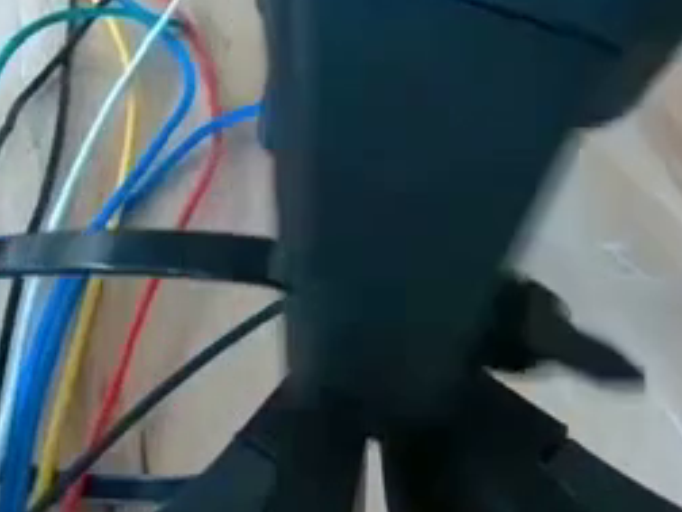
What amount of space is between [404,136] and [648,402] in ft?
0.521

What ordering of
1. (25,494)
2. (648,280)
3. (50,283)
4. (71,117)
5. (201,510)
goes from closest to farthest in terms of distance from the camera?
1. (201,510)
2. (25,494)
3. (50,283)
4. (71,117)
5. (648,280)

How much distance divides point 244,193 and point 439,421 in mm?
144

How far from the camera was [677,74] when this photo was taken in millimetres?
310

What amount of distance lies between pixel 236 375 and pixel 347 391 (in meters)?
0.106

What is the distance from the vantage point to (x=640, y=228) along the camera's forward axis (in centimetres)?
25.2

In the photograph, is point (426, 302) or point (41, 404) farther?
point (41, 404)

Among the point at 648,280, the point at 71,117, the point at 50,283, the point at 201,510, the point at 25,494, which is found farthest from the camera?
the point at 648,280

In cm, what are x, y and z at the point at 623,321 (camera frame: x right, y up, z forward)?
(7.1, -1.6, 22.6)

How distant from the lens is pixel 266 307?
0.645ft

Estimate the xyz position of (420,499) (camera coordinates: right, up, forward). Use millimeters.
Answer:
(7, -22, 83)

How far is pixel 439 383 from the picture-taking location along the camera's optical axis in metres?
0.079

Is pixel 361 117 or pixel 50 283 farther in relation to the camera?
pixel 50 283

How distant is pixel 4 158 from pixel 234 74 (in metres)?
0.071

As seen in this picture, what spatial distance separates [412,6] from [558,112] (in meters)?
0.015

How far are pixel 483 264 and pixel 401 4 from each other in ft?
0.075

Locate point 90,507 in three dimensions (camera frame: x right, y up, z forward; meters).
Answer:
(-0.045, -0.045, 0.157)

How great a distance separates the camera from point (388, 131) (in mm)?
74

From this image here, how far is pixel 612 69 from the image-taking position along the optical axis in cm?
7.3

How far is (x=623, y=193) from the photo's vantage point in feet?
0.851

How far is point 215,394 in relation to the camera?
0.179 m

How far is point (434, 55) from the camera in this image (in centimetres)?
7.3

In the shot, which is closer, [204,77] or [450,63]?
[450,63]
